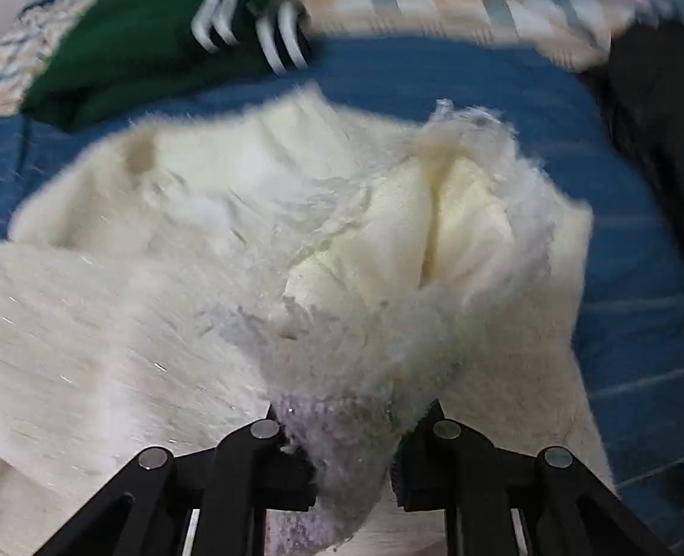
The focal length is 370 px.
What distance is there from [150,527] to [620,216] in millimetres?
283

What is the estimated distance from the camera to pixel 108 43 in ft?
0.77

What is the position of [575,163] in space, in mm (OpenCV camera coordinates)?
(165, -80, 216)

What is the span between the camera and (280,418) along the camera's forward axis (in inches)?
3.15

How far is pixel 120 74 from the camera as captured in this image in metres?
0.26

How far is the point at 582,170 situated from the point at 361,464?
0.801 feet

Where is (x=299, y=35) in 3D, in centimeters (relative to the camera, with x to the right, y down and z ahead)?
(-3.7, -20.1, 26.1)

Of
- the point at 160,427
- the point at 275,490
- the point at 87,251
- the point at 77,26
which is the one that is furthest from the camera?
the point at 77,26

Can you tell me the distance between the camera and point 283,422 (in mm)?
79

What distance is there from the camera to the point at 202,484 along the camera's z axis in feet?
0.21

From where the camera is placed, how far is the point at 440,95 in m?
0.25

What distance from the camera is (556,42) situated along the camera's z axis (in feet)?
0.88

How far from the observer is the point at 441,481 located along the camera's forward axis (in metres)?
0.07

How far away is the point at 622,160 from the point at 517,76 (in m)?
0.11

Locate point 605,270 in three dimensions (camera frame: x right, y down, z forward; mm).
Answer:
(163, -3, 188)

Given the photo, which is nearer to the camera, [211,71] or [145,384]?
[145,384]

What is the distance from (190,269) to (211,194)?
0.05m

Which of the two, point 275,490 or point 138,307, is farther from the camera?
point 138,307

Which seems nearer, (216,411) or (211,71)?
(216,411)

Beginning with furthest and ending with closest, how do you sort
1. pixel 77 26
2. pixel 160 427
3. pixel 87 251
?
pixel 77 26, pixel 87 251, pixel 160 427

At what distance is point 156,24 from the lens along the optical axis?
24.0 centimetres

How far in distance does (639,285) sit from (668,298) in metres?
0.03

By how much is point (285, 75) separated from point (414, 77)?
4.24 inches
